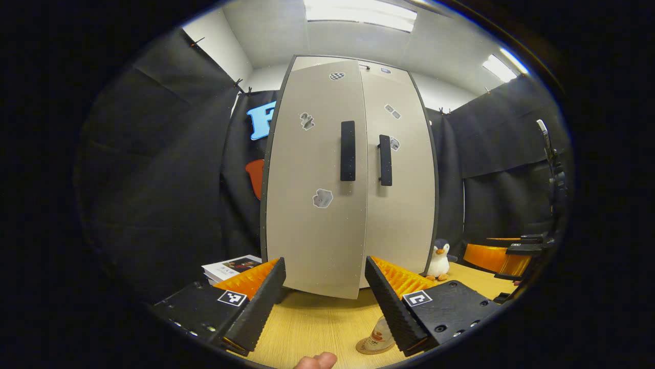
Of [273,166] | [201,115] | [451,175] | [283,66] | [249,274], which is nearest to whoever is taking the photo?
[249,274]

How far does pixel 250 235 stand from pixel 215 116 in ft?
2.541

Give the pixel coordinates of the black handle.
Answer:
[348, 151]

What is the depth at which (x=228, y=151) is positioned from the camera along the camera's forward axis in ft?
2.606

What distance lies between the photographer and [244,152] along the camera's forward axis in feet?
2.679

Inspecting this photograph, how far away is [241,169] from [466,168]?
1.349 metres

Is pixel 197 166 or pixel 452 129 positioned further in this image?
pixel 452 129

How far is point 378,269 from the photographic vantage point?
11.5 centimetres

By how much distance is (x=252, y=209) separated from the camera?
0.814m

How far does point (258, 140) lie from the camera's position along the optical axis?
0.836 meters

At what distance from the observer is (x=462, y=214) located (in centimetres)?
79.6

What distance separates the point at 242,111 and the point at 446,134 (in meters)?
1.354

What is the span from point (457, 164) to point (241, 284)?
1169 mm

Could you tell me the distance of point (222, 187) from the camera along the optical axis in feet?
2.532

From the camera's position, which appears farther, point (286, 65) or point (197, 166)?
point (286, 65)

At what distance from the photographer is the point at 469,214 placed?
77.1cm

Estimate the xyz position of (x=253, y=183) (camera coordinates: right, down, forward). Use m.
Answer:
(-0.417, -0.027, 0.819)

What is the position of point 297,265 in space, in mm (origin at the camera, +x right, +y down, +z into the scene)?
(-66, 173, 288)
